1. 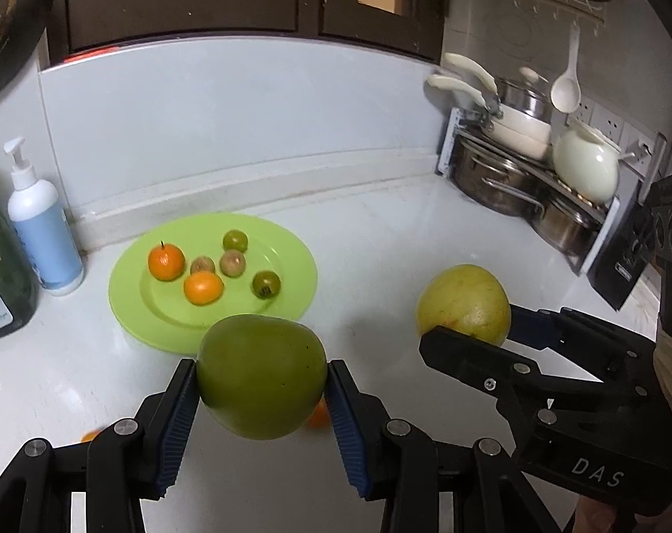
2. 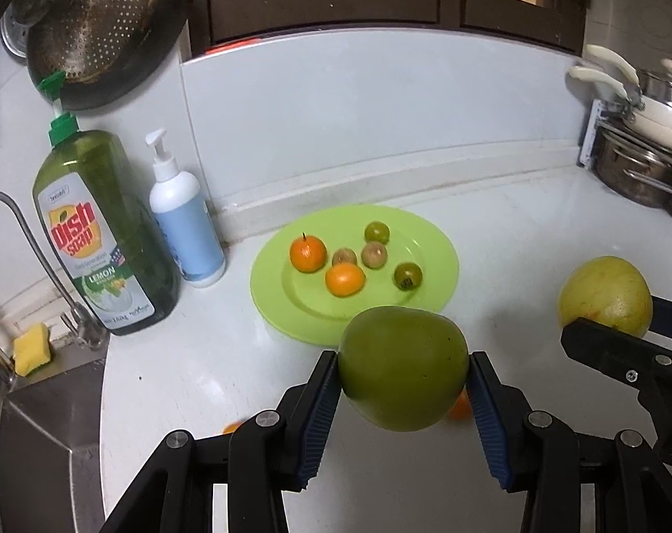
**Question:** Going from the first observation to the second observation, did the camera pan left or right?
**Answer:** left

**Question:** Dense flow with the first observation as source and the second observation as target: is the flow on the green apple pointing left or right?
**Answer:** right

